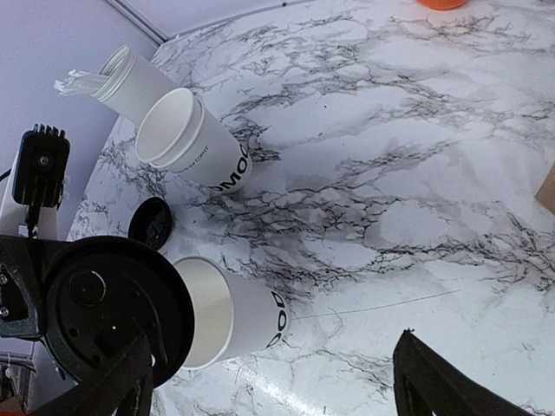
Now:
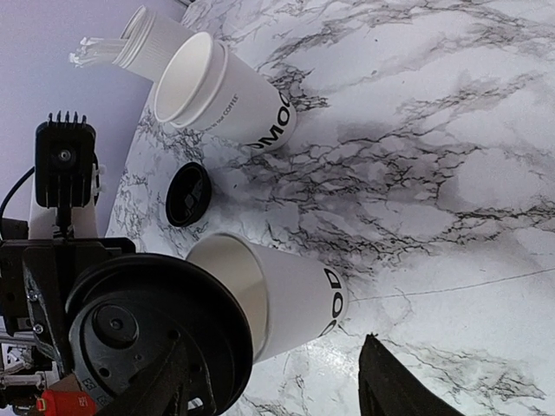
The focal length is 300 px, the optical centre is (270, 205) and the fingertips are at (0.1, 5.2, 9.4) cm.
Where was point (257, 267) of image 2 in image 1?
[224, 284]
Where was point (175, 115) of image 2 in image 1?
[156, 158]
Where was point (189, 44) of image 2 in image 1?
[171, 96]
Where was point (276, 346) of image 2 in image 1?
[232, 349]
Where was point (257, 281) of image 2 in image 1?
[222, 297]
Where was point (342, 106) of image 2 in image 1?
[292, 160]
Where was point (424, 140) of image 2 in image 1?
[356, 193]
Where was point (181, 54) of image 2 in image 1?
[163, 103]
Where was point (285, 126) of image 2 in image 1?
[243, 173]
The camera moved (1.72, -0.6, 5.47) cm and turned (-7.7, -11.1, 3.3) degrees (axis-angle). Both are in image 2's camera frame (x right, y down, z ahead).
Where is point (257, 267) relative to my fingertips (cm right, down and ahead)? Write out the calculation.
Match in image 1: (224, 284)
Lens distortion: small
Corrected for the turn = (224, 284) rotated by (7.7, 11.1, -3.3) degrees = (286, 242)
Parallax in x = 286 - 257 = 29 px
Pixels from centre = 286 - 270 = 16 px
Depth = (focal length * move right - pixels from centre * move ahead) / parallax = (300 * 1.72 - 16 * 5.47) / 29 = (516 - 87.52) / 29 = 428.48 / 29 = 14.8 cm
Right of the camera = (x - centre x) * depth / focal length = (257 - 270) * 14.8 / 300 = -0.6 cm
Down from the camera = (y - centre y) * depth / focal length = (267 - 205) * 14.8 / 300 = 3.1 cm
From the fingertips = (right, down, depth) - fingertips = (-0.6, 3.1, 14.8) - (0.1, 5.2, 9.4) = (-0.7, -2.1, 5.4) cm
If I closed now, would that point be between the fingertips? no
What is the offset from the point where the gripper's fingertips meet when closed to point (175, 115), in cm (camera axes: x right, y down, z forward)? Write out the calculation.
Match in image 1: (156, 158)
Lens distortion: small
Corrected for the turn = (156, 158) rotated by (7.7, 11.1, -3.3) degrees = (213, 124)
Parallax in x = 213 - 175 = 38 px
Pixels from centre = 213 - 270 = -57 px
Depth = (focal length * move right - pixels from centre * move ahead) / parallax = (300 * 1.72 - (-57) * 5.47) / 38 = (516 - (-311.79)) / 38 = 827.79 / 38 = 21.8 cm
Right of the camera: about -7.3 cm
Down from the camera: about -7.0 cm
From the fingertips = (right, down, depth) - fingertips = (-7.3, -7.0, 21.8) - (0.1, 5.2, 9.4) = (-7.4, -12.2, 12.4) cm
If I closed now, would that point be between the fingertips? no
